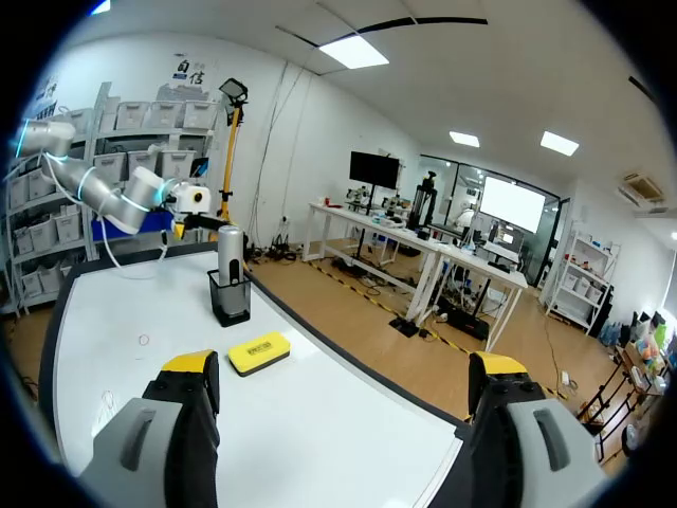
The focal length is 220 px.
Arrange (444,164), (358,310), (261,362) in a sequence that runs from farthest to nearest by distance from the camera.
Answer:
(444,164), (358,310), (261,362)

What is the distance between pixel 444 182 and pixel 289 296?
4870 millimetres

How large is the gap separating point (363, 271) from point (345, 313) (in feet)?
3.404

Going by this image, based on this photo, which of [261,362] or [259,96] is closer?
[261,362]

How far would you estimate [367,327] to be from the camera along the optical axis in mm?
1783

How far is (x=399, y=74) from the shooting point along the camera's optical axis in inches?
85.36

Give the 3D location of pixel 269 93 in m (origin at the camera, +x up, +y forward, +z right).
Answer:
(2.056, 2.101, -0.929)

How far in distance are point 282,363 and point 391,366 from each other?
4.117ft

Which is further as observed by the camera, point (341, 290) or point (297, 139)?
point (297, 139)

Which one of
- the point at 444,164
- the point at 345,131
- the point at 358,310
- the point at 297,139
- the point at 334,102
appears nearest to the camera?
the point at 358,310

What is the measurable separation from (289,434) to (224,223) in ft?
1.440

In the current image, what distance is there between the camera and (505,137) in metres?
2.719

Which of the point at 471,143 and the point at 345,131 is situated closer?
the point at 345,131

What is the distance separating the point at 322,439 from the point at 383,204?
126.32 inches

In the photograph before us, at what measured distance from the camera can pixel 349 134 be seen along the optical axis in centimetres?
333.6

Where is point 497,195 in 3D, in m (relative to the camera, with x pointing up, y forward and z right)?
(0.574, 1.602, 1.383)

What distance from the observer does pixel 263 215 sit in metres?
2.716

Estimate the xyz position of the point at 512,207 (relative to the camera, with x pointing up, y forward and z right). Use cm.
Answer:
(45.3, 152.7, 149.5)

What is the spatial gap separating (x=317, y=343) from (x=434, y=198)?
13.755 ft

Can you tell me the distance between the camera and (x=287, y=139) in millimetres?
2564

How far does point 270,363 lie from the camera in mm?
337

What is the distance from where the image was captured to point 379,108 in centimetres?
354.2

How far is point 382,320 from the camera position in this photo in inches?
75.63
